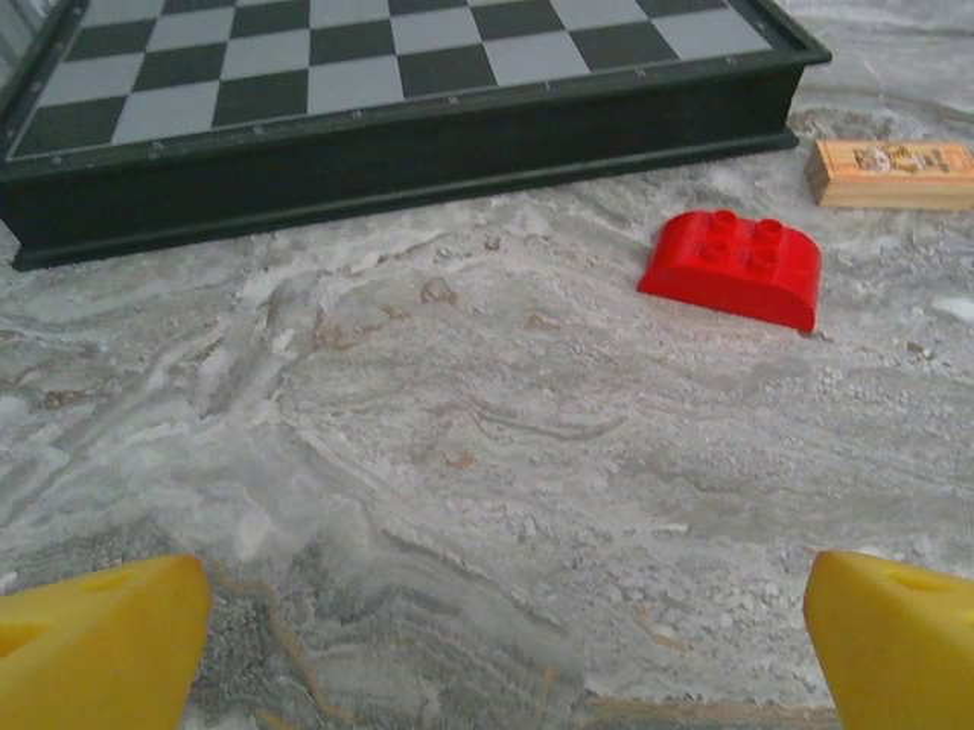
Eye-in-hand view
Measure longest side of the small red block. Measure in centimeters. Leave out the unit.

5.8

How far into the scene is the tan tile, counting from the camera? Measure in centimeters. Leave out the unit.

24.2

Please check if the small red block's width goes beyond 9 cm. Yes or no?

No.

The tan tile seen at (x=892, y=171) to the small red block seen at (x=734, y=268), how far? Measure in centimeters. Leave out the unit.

9.7

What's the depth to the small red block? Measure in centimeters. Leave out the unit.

20.9

